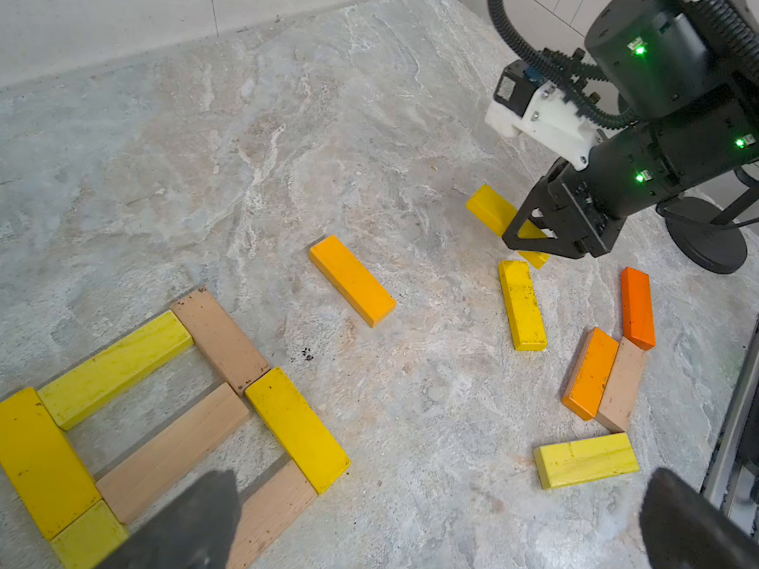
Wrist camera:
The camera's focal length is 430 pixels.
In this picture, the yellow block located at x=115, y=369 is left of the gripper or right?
left

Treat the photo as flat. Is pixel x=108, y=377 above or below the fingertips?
above

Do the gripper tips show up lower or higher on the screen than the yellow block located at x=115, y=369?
lower

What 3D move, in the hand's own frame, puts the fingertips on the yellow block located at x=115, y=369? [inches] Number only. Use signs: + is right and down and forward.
[-8.9, 4.8, 6.6]

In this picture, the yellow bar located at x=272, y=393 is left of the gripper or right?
left

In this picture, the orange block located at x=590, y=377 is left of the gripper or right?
right

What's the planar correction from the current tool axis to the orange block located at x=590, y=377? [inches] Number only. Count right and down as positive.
[5.6, 7.9]

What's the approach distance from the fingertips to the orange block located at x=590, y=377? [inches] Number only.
9.4

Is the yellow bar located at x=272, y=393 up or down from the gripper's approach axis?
down

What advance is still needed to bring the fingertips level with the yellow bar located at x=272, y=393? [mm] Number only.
173

